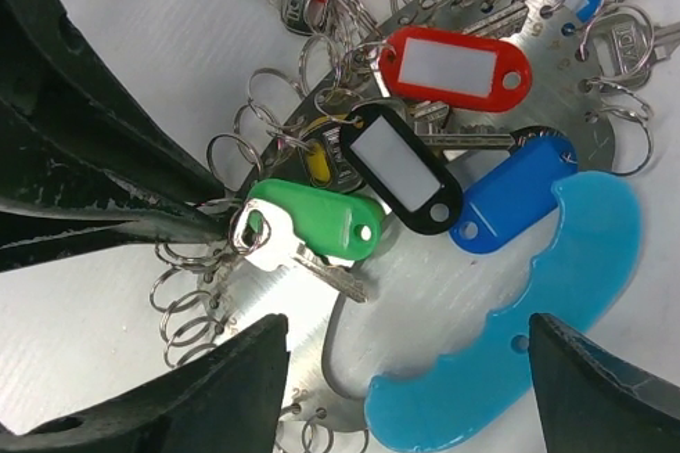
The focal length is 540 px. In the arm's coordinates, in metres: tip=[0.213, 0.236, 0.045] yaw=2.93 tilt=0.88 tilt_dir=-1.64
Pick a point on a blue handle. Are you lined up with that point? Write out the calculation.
Blue handle: pixel (432, 412)
Going straight down, the gripper lands at: (427, 310)
Gap right in the image: about 0.003 m
Gap up in the image: about -0.032 m
Image right, in the arm's axes = (cos(yaw), sin(yaw)) = (cos(2.93), sin(2.93)) = (-0.978, 0.210)
Image up, in the arm's axes = (-sin(yaw), cos(yaw)) = (-0.210, -0.978)
Move = gap right * image right + gap up * image up = 0.003 * (-0.978, 0.210) + (-0.032) * (-0.210, -0.978) = (0.004, 0.032) m
Goal = tip + move = (0.213, 0.236) + (0.004, 0.032) = (0.217, 0.268) m
Length of the move = sqrt(0.004^2 + 0.032^2) = 0.032 m
Lined up (within 0.02 m)? 0.032 >= 0.02, so no
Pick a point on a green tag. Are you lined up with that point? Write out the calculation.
Green tag: pixel (337, 225)
Going straight down, the gripper lands at: (427, 310)
Gap right in the image: about -0.027 m
Gap up in the image: about 0.028 m
Image right, in the arm's axes = (cos(yaw), sin(yaw)) = (cos(2.93), sin(2.93)) = (-0.978, 0.210)
Image up, in the arm's axes = (-sin(yaw), cos(yaw)) = (-0.210, -0.978)
Move = gap right * image right + gap up * image up = -0.027 * (-0.978, 0.210) + 0.028 * (-0.210, -0.978) = (0.021, -0.033) m
Goal = tip + move = (0.213, 0.236) + (0.021, -0.033) = (0.234, 0.203) m
Length of the move = sqrt(0.021^2 + (-0.033)^2) = 0.039 m
Lined up (within 0.02 m)? 0.039 >= 0.02, so no
